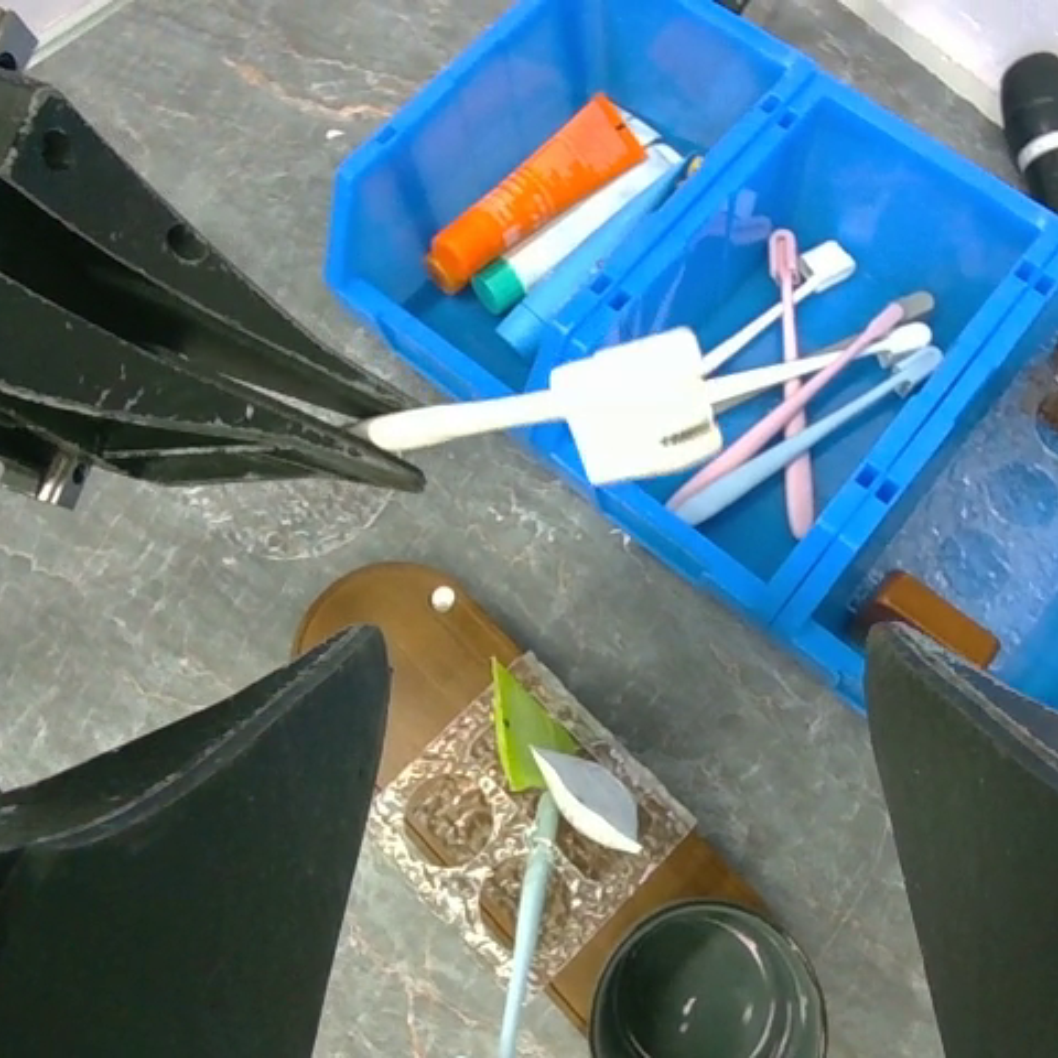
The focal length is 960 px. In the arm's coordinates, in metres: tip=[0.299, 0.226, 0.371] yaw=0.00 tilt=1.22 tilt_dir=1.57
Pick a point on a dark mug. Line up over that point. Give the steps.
Dark mug: at (706, 992)
Spot straight below the gripper: (625, 775)
Offset right in the picture ≈ 0.037 m
Offset up in the picture ≈ -0.089 m
Picture right, in the arm's axes = (cos(yaw), sin(yaw)) = (cos(0.00), sin(0.00)) = (1.000, 0.000)
Picture up, in the arm's axes = (-sin(yaw), cos(yaw)) = (0.000, 1.000)
Move = offset right × picture right + offset up × picture up = 0.037 × (1.000, 0.000) + (-0.089) × (0.000, 1.000) = (0.037, -0.089) m
Goal = tip + move = (0.299, 0.226) + (0.037, -0.089) = (0.336, 0.137) m
Distance to move = √(0.037² + (-0.089)²) = 0.096 m
Already lined up (within 0.02 m)? 0.096 ≥ 0.02, so no
